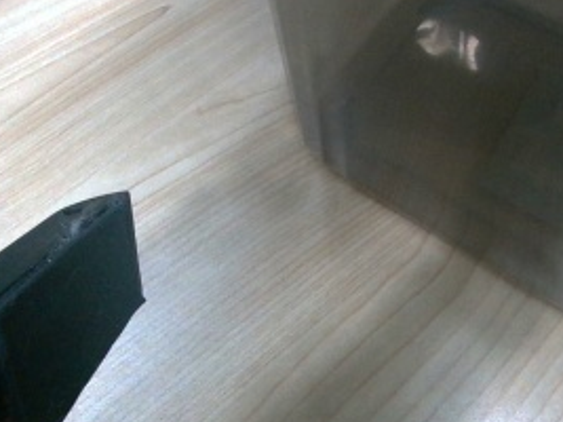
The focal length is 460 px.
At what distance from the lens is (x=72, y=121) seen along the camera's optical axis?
18.8 cm

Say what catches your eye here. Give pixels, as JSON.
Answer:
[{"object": "translucent wall", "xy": [505, 155]}]

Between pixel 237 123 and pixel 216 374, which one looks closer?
pixel 216 374

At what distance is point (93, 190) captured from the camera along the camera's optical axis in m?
0.174

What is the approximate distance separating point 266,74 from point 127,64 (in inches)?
2.35

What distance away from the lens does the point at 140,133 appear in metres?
0.183

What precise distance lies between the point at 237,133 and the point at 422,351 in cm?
10.4

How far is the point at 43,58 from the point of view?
20.3 cm

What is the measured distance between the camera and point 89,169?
0.178 meters

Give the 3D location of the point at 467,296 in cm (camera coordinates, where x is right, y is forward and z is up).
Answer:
(6.2, 14.9, -2.9)

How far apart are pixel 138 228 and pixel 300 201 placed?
0.058 metres

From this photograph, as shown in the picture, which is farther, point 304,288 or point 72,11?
point 72,11

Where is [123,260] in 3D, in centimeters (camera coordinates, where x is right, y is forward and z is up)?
(-2.8, 8.4, -0.9)

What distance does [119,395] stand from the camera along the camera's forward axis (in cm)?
14.5

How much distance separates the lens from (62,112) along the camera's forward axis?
0.190m

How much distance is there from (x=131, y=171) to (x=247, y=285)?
6.3 cm

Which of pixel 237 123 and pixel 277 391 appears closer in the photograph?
pixel 277 391

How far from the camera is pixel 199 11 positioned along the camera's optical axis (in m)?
0.209
